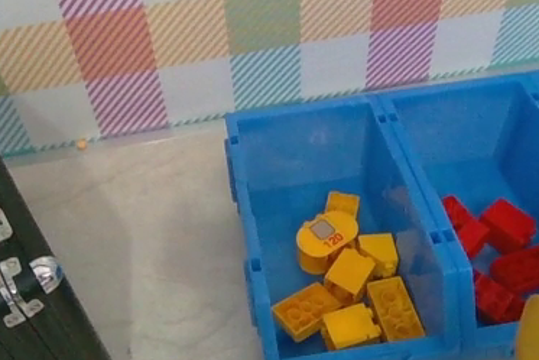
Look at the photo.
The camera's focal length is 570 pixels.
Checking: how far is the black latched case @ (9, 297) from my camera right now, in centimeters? Approximately 32.1cm.
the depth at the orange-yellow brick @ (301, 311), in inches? It's 19.5in away.
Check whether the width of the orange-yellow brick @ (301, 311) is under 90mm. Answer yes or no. Yes
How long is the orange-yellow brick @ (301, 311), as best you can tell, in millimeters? It's about 51mm long.
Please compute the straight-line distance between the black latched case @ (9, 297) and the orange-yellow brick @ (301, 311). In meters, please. Just about 0.266m.
